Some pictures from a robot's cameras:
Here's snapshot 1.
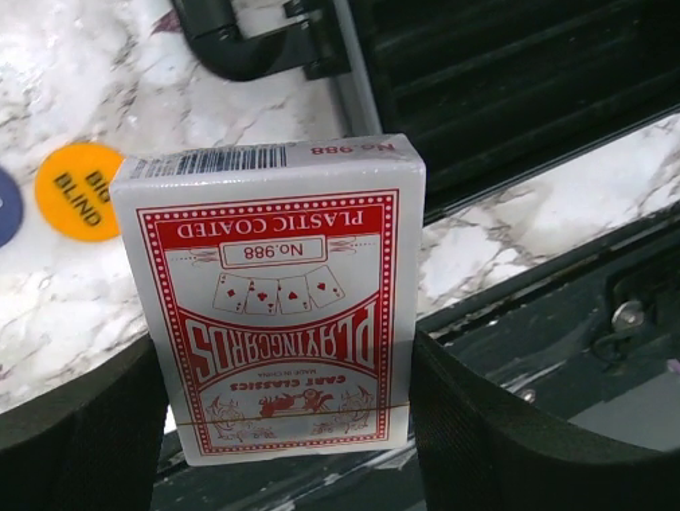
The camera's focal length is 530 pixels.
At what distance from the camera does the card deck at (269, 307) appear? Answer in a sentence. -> The camera is 12.2 cm from the card deck at (269, 307).
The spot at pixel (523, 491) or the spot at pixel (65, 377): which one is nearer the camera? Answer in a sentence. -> The spot at pixel (523, 491) is in front.
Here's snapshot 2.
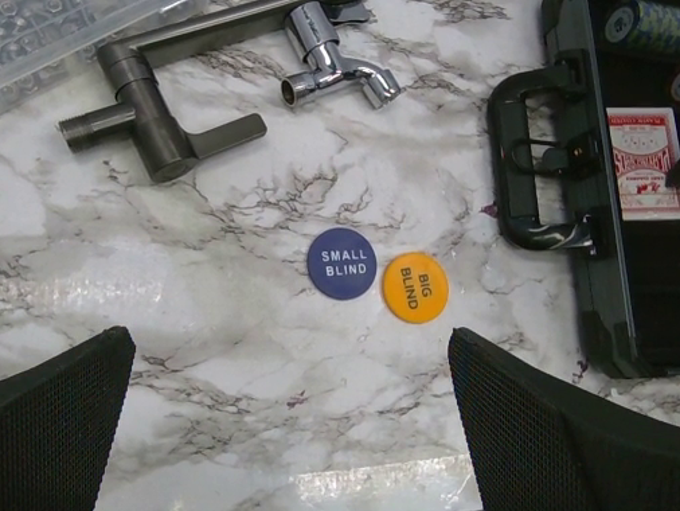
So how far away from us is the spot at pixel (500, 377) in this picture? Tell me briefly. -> 11.2 cm.
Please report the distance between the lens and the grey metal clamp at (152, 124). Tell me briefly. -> About 30.1 cm from the camera.
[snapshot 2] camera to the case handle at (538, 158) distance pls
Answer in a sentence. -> It's roughly 41.8 cm from the lens.
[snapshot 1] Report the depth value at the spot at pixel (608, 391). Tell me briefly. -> Estimated at 43.9 cm.
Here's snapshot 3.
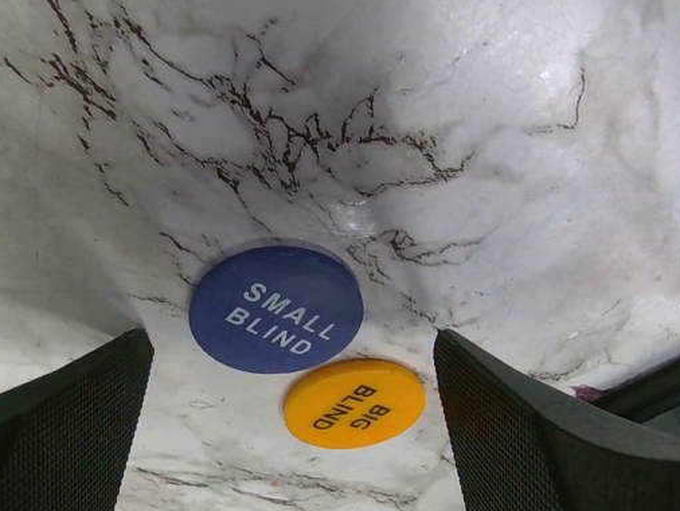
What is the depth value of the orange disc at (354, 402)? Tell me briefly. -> 17.5 cm.
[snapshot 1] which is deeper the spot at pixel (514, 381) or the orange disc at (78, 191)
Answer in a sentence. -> The spot at pixel (514, 381) is farther.
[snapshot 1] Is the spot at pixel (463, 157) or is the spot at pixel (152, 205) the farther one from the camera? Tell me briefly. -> The spot at pixel (463, 157).
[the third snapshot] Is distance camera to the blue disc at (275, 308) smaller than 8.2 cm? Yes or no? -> No.
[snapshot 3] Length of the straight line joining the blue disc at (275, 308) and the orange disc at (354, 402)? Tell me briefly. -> approx 5.3 cm
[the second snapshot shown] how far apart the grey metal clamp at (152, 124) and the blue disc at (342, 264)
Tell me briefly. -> 14.4 cm or so.
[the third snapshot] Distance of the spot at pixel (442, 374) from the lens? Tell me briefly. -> About 14.1 cm.
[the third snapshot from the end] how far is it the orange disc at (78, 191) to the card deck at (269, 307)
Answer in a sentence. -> The distance is about 17.2 cm.
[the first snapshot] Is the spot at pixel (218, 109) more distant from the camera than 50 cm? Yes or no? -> No.
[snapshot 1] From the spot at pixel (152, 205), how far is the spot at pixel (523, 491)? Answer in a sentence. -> I'd say 8.4 cm.
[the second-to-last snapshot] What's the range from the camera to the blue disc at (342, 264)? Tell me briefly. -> Looks like 34.7 cm.
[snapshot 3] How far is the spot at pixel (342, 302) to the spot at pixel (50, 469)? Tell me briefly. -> ~8.0 cm
